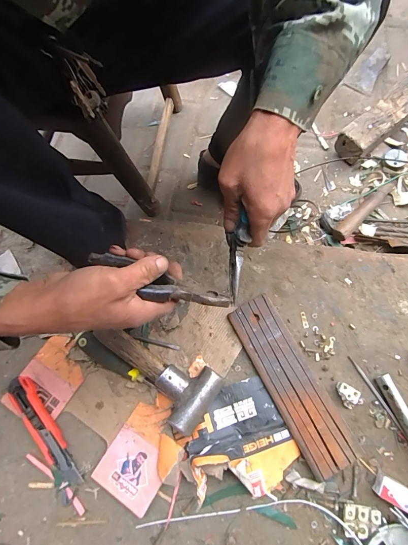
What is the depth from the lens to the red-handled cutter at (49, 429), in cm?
43.0
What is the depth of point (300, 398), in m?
0.431
